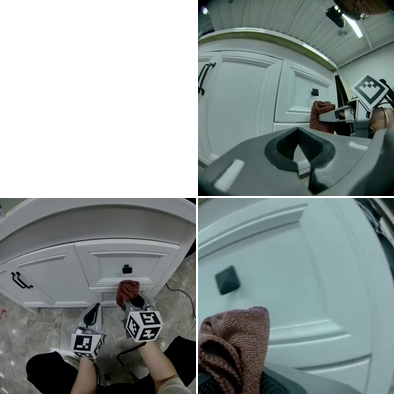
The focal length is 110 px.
the cloth located at [232, 357] vs pixel [329, 357] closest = cloth located at [232, 357]
pixel [314, 277] vs pixel [273, 392] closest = pixel [273, 392]
pixel [275, 376] vs pixel [217, 301] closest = pixel [275, 376]
pixel [235, 353] vs pixel [333, 343] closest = pixel [235, 353]
